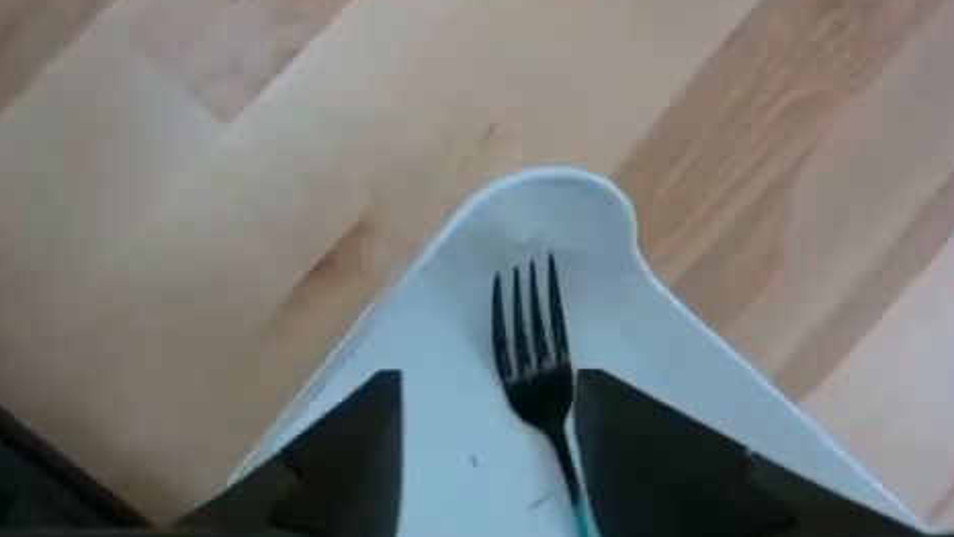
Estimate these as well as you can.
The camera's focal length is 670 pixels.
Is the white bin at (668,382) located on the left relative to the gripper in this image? Nope.
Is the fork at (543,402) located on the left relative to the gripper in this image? Nope.
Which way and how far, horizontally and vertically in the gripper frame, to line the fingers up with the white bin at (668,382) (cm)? 7 centimeters to the right, 5 centimeters down.
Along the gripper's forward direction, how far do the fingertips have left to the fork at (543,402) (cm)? 9 centimeters.
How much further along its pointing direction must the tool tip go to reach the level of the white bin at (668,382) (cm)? 10 centimeters.
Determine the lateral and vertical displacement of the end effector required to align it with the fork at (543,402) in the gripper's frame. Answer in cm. 3 centimeters to the right, 5 centimeters down.
